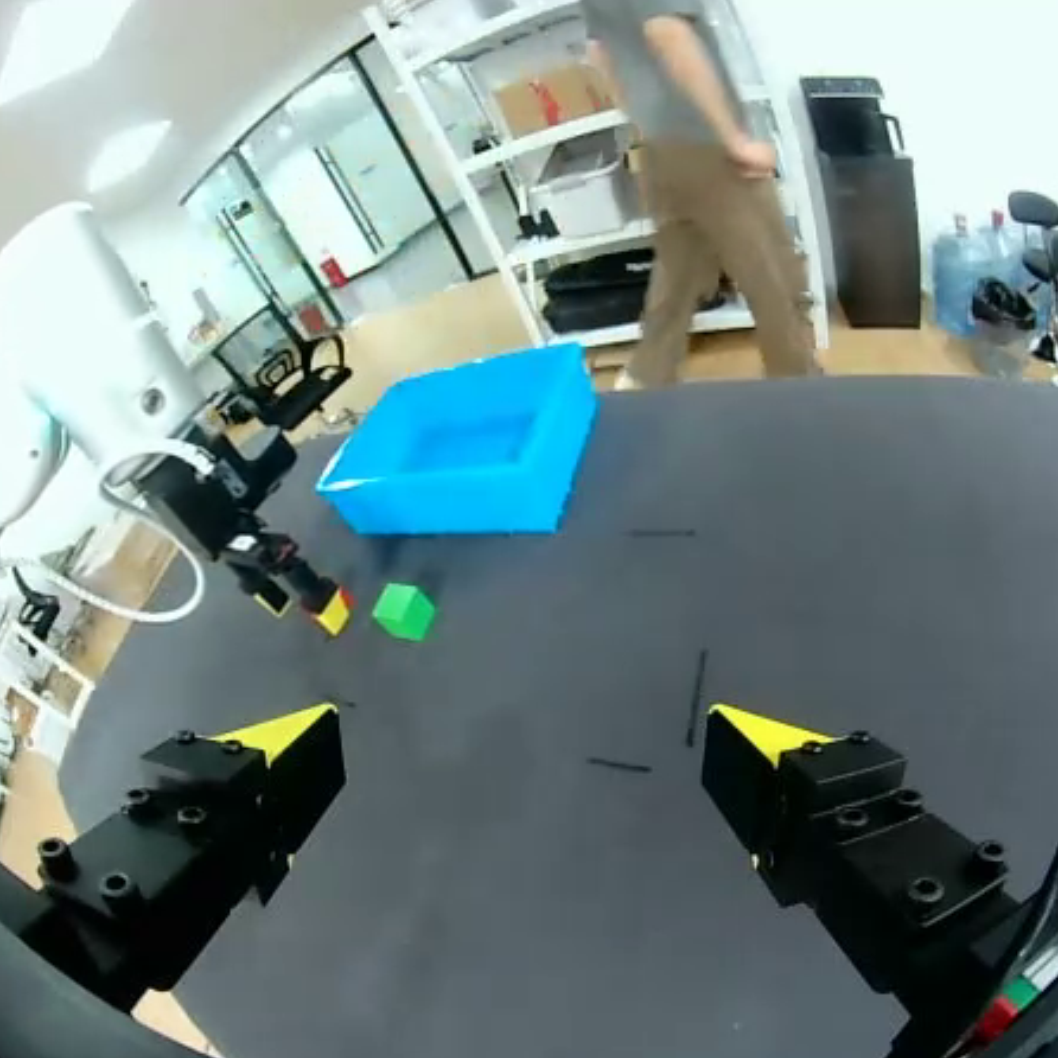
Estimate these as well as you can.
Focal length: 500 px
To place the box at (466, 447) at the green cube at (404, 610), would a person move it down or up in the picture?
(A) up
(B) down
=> B
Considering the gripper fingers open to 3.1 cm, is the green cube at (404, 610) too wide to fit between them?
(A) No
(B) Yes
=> B
